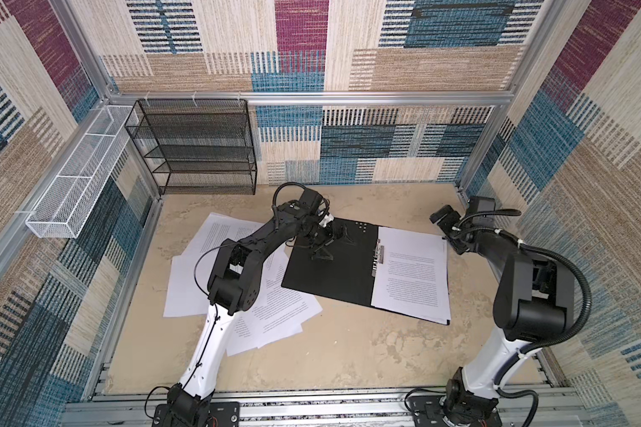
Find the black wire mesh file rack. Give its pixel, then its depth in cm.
(190, 145), 112.1 cm
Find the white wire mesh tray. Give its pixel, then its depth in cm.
(112, 129), 91.6 cm
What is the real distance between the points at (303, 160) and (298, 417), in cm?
81.3
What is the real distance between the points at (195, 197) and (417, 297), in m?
0.855
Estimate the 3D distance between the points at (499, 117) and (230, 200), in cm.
95.1
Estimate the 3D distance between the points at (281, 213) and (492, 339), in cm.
50.1
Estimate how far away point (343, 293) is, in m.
0.950
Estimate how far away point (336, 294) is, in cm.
94.9
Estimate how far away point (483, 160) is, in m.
1.145
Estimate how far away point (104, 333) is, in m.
0.935
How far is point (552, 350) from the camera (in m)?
0.854
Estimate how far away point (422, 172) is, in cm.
124.1
